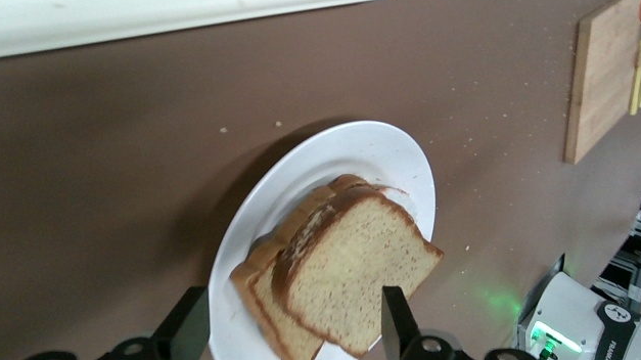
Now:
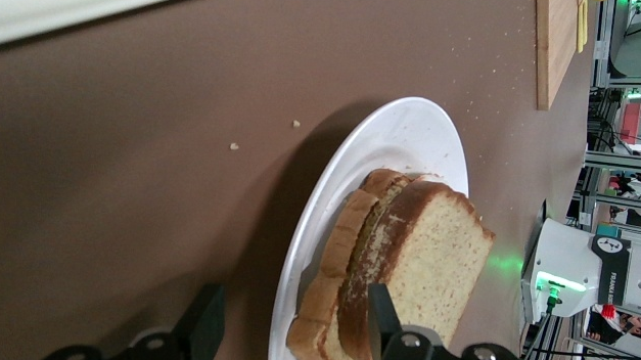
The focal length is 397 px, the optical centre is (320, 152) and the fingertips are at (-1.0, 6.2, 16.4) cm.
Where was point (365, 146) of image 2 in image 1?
[329, 152]
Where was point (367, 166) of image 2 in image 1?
[338, 169]
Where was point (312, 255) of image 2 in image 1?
[274, 226]
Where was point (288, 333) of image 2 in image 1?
[233, 271]
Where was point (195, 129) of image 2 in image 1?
[194, 113]
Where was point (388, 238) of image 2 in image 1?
[320, 221]
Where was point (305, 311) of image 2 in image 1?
[250, 260]
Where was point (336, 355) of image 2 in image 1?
[267, 298]
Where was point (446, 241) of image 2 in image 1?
[377, 240]
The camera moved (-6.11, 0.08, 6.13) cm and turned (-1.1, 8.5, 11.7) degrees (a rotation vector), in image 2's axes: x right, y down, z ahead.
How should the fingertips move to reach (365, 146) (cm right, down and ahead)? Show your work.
Same point in image 1: (329, 152)
Lens distortion: small
Without the rotation = (329, 152) rotated by (1.1, -8.5, -11.7) degrees = (269, 149)
Disparity in x = 269 - 365 = -96 px
Pixels from centre = 269 - 320 = -51 px
Depth = (focal length × move right - pixels from centre × move ahead) / disparity = (397 × (-6.11) - (-51) × 6.13) / (-96) = (-2425.67 - (-312.63)) / (-96) = -2113.04 / (-96) = 22.0 cm
Right of the camera = (x - centre x) × depth / focal length = (365 - 320) × 22.0 / 397 = 2.5 cm
Down from the camera = (y - centre y) × depth / focal length = (146 - 152) × 22.0 / 397 = -0.3 cm
Offset = (right, down, depth) - fingertips = (2.5, -0.3, 22.0) - (-1.0, 6.2, 16.4) = (3.5, -6.5, 5.6) cm
Is that point where the fingertips would close? no
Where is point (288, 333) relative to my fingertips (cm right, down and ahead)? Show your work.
Same point in image 1: (233, 271)
Lens distortion: small
Without the rotation = (233, 271) rotated by (1.1, -8.5, -11.7) degrees = (197, 289)
Disparity in x = 197 - 288 = -91 px
Pixels from centre = 197 - 320 = -123 px
Depth = (focal length × move right - pixels from centre × move ahead) / disparity = (397 × (-6.11) - (-123) × 6.13) / (-91) = (-2425.67 - (-753.99)) / (-91) = -1671.68 / (-91) = 18.4 cm
Right of the camera = (x - centre x) × depth / focal length = (288 - 320) × 18.4 / 397 = -1.5 cm
Down from the camera = (y - centre y) × depth / focal length = (333 - 152) × 18.4 / 397 = 8.4 cm
Offset = (right, down, depth) - fingertips = (-1.5, 8.4, 18.4) - (-1.0, 6.2, 16.4) = (-0.5, 2.2, 2.0) cm
Is that point where the fingertips would close? no
